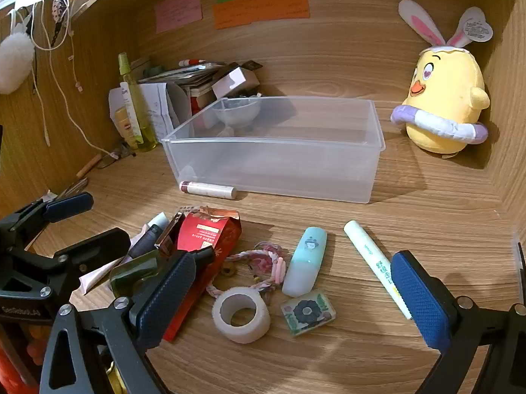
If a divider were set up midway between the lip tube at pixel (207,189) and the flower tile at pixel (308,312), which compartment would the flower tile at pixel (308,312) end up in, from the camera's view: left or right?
right
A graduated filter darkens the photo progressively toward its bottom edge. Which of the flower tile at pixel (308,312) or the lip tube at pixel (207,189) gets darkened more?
the flower tile
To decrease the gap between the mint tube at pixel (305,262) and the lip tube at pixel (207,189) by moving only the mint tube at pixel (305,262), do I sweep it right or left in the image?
left
